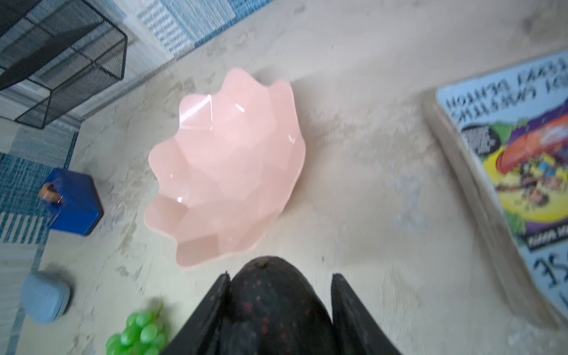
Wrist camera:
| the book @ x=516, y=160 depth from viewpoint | 171 millimetres. |
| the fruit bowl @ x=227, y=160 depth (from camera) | 337 millimetres. |
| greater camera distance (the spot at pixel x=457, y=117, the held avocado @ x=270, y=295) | The spot at pixel x=457, y=117. |
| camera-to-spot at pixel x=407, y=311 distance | 191 millimetres. |
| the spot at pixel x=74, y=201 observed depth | 415 millimetres. |
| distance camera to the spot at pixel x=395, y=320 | 192 millimetres. |
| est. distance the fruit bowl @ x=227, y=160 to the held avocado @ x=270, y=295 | 285 millimetres. |
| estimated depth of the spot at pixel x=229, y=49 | 443 millimetres. |
